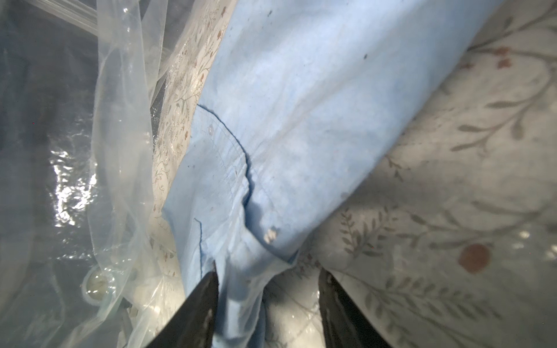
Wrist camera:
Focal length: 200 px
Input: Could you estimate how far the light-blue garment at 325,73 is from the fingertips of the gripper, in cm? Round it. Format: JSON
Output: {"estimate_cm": 10}
